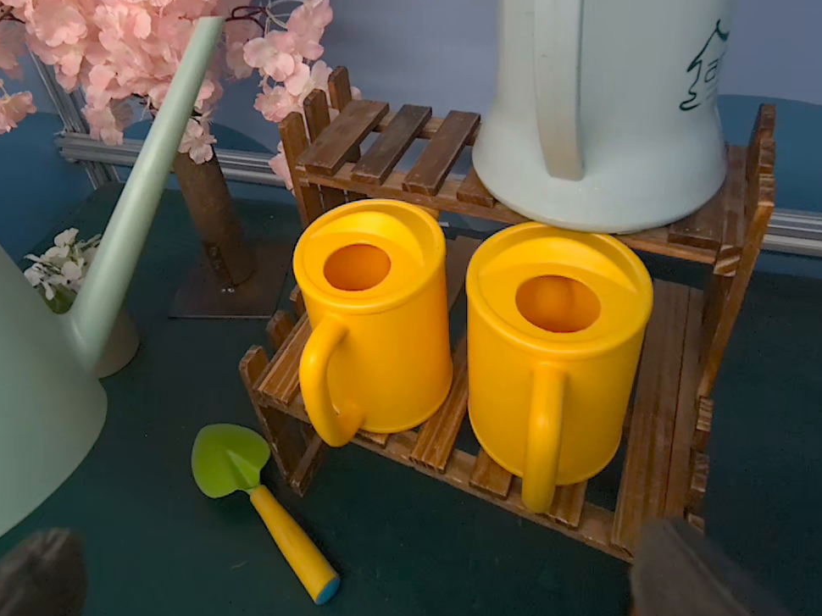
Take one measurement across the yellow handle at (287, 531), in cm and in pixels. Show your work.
Real span: about 10.5 cm
Endpoints: (257, 487), (330, 595)
Span in the image = sqrt((330 - 257)^2 + (595 - 487)^2) = 130 px
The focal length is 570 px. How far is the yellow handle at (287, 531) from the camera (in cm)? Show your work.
Distance from the camera = focal length * real span / span in the image = 570 * 10.5 / 130 = 46.0 cm
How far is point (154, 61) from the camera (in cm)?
50.0
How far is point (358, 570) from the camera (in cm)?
47.7
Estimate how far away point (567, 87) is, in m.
0.242
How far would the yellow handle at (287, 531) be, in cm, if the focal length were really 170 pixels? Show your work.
Distance from the camera = focal length * real span / span in the image = 170 * 10.5 / 130 = 13.7 cm
